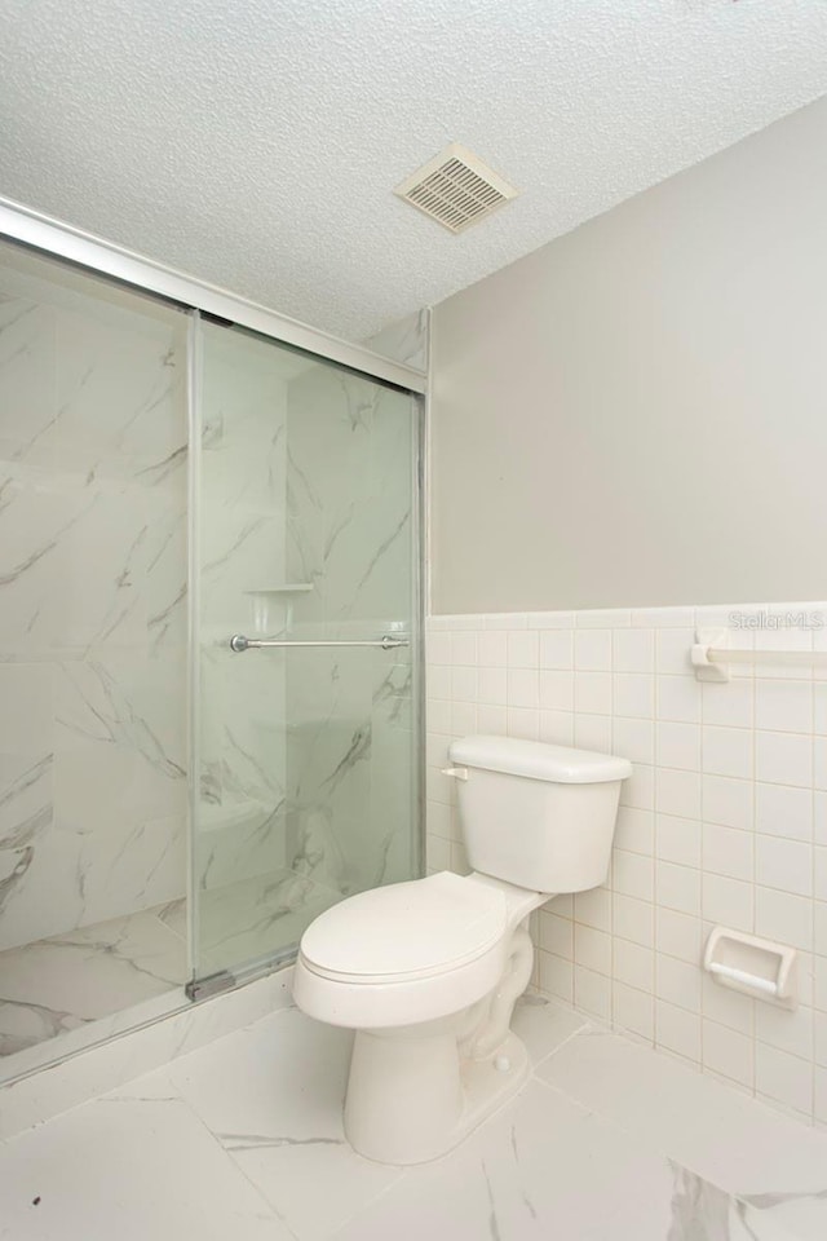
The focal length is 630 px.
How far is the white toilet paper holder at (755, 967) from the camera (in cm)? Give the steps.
Opposite edges: (703, 950), (795, 982)
True size: about 19.9 cm
Size in the image = sqrt((795 - 703)^2 + (982 - 950)^2) = 97 px
Depth = focal length * true size / size in the image = 630 * 19.9 / 97 = 129.2 cm
